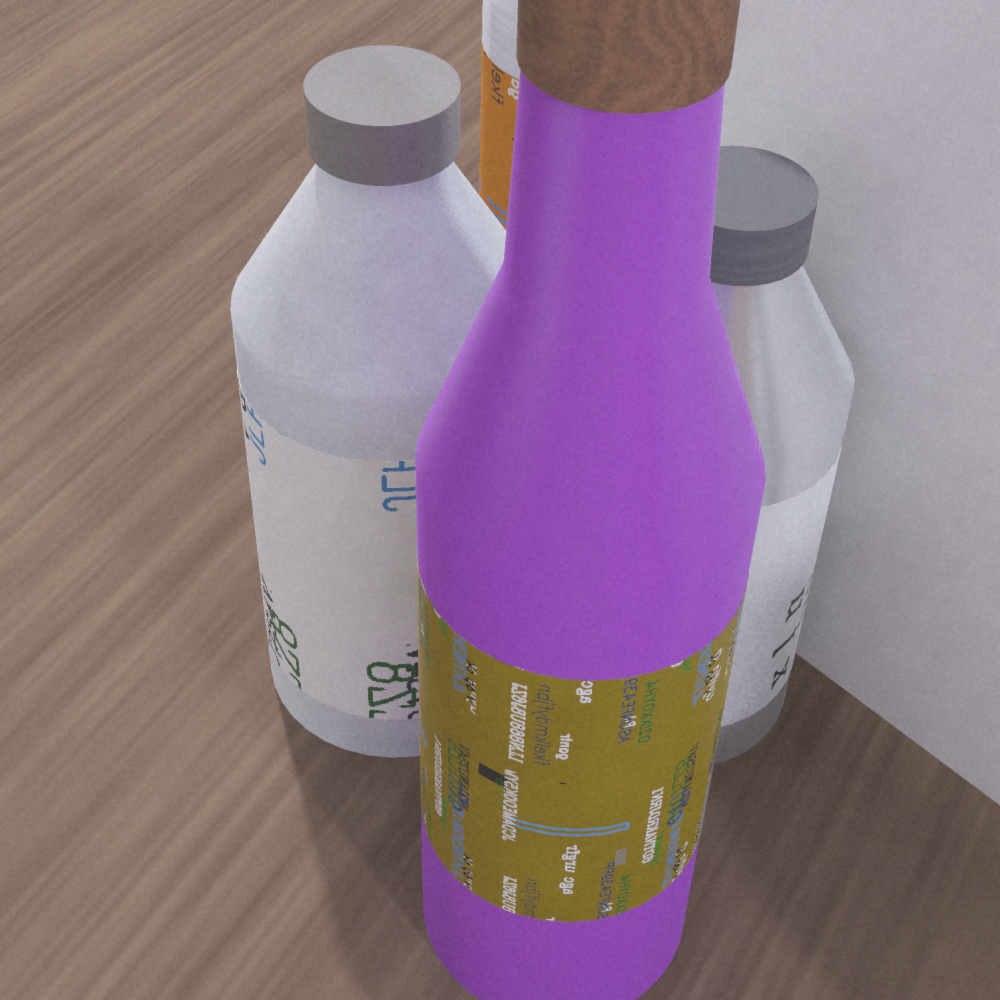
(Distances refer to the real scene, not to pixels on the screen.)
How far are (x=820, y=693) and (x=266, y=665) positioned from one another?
5.64 inches

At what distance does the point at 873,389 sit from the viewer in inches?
14.44

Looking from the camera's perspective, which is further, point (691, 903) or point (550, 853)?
point (691, 903)

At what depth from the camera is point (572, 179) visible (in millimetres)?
228

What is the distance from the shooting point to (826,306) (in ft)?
1.200

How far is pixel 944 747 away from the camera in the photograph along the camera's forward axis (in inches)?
15.99

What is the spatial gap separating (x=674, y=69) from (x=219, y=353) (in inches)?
12.69

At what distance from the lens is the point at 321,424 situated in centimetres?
33.4

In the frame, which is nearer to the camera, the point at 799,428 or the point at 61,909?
the point at 799,428

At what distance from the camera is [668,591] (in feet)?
0.870

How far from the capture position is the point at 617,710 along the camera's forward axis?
11.14 inches

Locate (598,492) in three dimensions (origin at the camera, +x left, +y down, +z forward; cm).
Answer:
(-1.5, -0.1, 25.4)

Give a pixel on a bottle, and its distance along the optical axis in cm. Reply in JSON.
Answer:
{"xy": [586, 521], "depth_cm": 25.6}

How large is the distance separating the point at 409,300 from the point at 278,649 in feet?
0.380

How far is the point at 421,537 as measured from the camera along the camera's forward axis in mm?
284

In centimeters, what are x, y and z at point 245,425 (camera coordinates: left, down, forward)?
(5.6, -1.6, 36.0)

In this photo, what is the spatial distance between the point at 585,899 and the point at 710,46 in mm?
175
